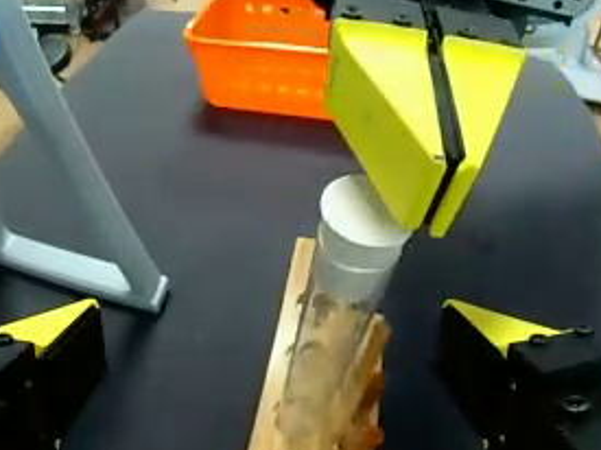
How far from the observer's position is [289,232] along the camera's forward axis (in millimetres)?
381

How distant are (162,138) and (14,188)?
0.526 ft

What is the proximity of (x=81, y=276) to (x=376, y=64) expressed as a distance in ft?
0.957

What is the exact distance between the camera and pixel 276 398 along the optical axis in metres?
0.201

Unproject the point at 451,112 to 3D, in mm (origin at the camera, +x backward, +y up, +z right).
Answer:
(-93, 23, 32)

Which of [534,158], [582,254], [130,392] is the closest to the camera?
[130,392]

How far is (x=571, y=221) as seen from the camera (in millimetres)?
404

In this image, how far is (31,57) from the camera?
18.5 cm

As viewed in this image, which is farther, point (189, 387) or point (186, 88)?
point (186, 88)

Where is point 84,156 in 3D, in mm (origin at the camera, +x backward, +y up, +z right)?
(-232, 34, -118)

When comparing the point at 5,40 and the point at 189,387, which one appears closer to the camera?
the point at 5,40

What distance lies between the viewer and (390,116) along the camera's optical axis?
0.091 metres

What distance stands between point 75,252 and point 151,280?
0.088 metres

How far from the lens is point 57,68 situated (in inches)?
51.90

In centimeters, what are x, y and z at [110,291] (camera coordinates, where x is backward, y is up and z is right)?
(-31.2, -5.2, -13.4)

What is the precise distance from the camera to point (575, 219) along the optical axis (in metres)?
0.406

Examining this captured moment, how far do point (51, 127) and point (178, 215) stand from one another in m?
0.182

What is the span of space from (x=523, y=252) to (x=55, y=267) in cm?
38.3

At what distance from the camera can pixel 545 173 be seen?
0.450 meters

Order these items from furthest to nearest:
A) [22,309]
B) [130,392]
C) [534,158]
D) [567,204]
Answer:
[534,158] > [567,204] > [22,309] > [130,392]

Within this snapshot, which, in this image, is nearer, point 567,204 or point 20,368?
point 20,368

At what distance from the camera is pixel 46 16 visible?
2086mm

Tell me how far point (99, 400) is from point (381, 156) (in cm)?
26.1
